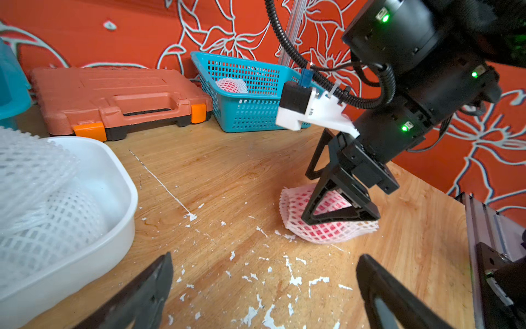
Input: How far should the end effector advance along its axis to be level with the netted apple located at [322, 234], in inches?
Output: The netted apple located at [322, 234]: 4.5 in.
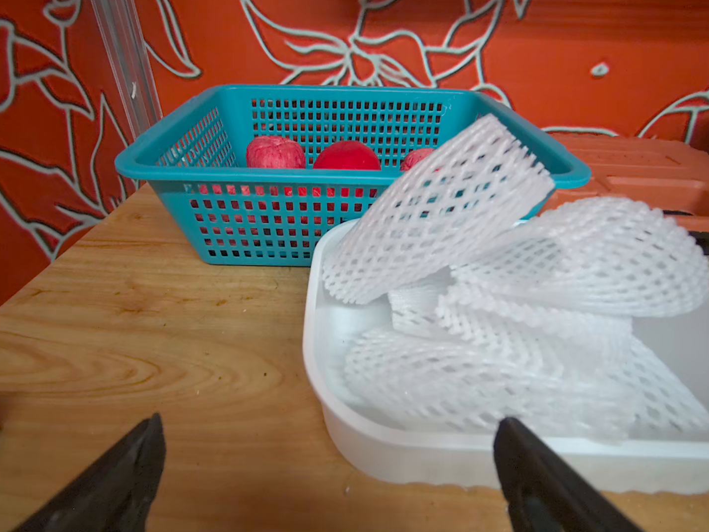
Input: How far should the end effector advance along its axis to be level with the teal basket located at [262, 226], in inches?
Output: The teal basket located at [262, 226]: 7.4 in.
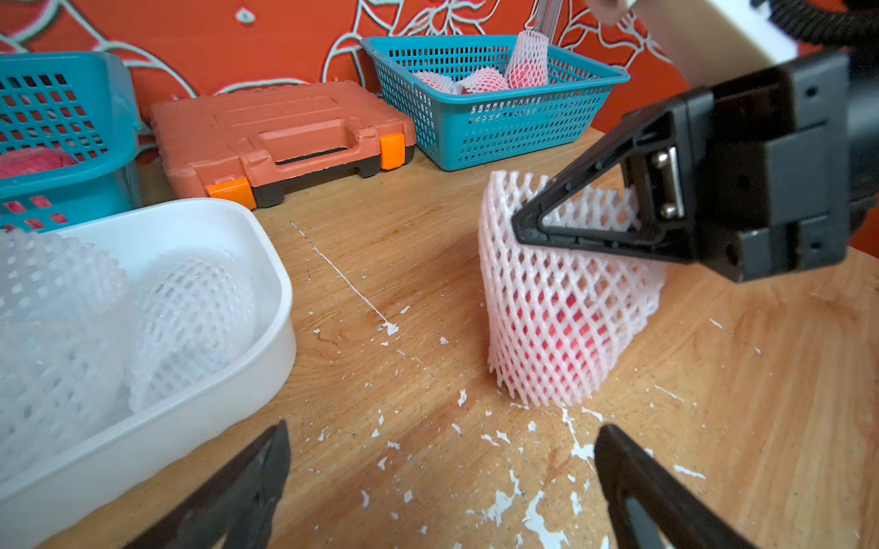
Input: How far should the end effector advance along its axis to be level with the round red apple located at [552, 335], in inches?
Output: The round red apple located at [552, 335]: 3.2 in.
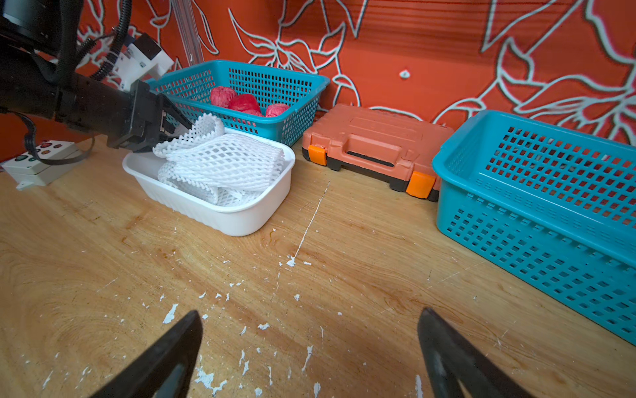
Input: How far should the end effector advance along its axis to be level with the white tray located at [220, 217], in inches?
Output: The white tray located at [220, 217]: 7.0 in.
